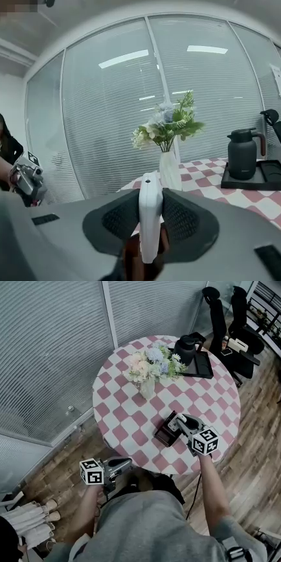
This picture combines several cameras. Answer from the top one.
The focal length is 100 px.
What depth would a depth sensor at the camera report for the surface at <199, 95>? Tell me briefly.
Roughly 0.680 metres from the viewpoint.
Where along the depth axis is the remote control at <149, 223>, counting from the camera? Tell me briefly.
0.091 metres, roughly.
What depth does the camera see the surface at <183, 87> at? Tell me briefly.
About 0.700 metres from the camera.
Need depth of the surface at <147, 115> from the camera. Tell me briefly.
Roughly 0.793 metres from the viewpoint.
Give me the depth of the surface at <138, 157>. Tell me briefly.
Estimated at 0.845 metres.
How far does the camera sit from the surface at <143, 149>? Tell me briefly.
Maybe 0.830 metres.
